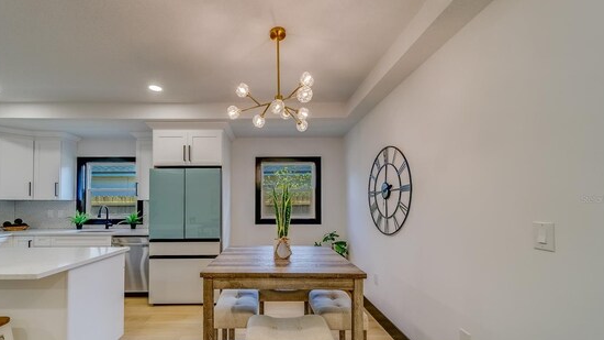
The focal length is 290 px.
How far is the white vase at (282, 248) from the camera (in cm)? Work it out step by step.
Edge pixels: (283, 237), (283, 260)
Real span ≈ 15.9 cm
Apparent span = 260 − 237 = 23 px
Distance from the camera = focal length × real span / apparent span = 290 × 15.9 / 23 = 200.5 cm
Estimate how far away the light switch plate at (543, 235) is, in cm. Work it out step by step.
Edge pixels: (544, 222), (544, 250)
Real span ≈ 12.8 cm
Apparent span = 250 − 222 = 28 px
Distance from the camera = focal length × real span / apparent span = 290 × 12.8 / 28 = 132.6 cm
